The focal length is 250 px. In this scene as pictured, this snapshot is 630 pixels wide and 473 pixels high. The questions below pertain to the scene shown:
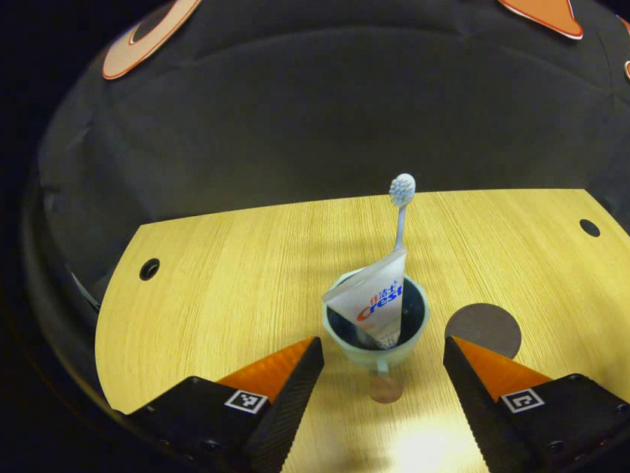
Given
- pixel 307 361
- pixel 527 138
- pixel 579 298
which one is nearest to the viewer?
pixel 307 361

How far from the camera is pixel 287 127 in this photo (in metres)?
0.320

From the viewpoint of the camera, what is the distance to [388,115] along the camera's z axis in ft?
0.957

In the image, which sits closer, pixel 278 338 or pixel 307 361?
pixel 307 361

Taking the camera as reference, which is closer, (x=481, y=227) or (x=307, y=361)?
(x=307, y=361)

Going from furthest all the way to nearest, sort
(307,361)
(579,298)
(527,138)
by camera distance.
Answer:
(527,138)
(579,298)
(307,361)

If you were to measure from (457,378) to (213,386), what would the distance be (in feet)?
0.421

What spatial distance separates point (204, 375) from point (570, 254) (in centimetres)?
57.6

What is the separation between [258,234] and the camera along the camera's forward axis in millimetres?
399

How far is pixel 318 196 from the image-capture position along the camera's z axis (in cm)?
42.1

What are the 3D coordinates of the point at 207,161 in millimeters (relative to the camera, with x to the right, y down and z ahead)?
(-193, -140, 369)

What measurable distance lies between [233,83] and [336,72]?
14.6 cm

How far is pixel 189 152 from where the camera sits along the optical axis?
35.5cm

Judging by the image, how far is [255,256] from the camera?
0.364m

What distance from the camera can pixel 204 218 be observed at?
468 millimetres

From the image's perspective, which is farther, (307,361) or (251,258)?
(251,258)

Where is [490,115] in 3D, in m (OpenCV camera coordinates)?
(0.255, -0.219, 0.254)

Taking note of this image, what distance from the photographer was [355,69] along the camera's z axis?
0.242 meters

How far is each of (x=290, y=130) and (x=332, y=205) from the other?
0.162 metres

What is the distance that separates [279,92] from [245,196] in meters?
0.219

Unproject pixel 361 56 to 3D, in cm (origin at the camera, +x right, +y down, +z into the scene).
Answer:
(3.8, -26.3, 22.6)

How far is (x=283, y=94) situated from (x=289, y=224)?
0.751ft

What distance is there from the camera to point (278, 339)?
0.857 ft
